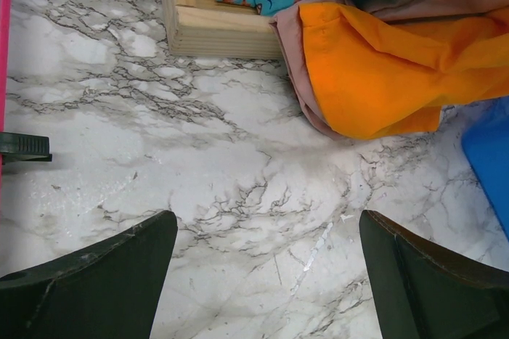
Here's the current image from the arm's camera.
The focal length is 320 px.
- Taking min over x of the image's centre point and the small black clip at pixel (19, 146), which would be picked, the object or the centre?
= the object
- To move the small black clip at pixel (19, 146) toward the middle of the image, do I slide it right or left?
= right
